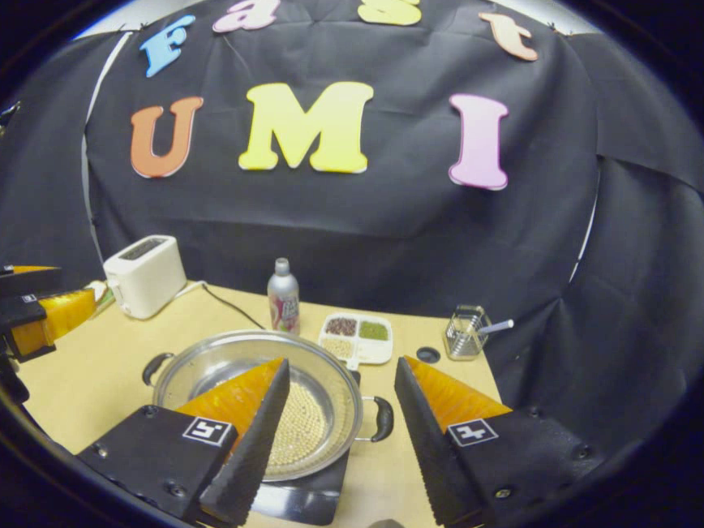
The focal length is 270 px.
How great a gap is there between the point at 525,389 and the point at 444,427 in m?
1.054

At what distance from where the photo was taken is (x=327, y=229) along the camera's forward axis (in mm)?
693

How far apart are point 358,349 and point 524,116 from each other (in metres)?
0.821

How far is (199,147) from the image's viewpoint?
59.8 centimetres

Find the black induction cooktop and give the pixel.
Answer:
(298, 500)

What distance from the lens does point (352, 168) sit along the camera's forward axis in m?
0.627

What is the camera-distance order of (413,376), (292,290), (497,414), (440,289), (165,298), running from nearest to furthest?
(497,414), (413,376), (292,290), (165,298), (440,289)

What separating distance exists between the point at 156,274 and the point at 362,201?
0.583m

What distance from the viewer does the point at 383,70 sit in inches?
20.10

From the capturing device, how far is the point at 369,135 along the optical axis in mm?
587

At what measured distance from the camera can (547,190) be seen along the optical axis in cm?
57.0

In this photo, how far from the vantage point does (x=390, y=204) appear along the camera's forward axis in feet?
2.135

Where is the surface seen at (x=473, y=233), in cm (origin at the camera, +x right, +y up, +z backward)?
(33.0, 9.4, -65.4)

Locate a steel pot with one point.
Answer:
(225,361)

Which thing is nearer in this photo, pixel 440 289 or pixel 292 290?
pixel 292 290

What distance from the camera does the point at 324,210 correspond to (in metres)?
0.674

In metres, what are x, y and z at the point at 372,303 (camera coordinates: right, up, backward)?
(0.063, -0.136, -0.780)

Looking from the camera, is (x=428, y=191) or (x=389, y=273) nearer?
(x=428, y=191)

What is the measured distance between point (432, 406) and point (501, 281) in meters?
0.742
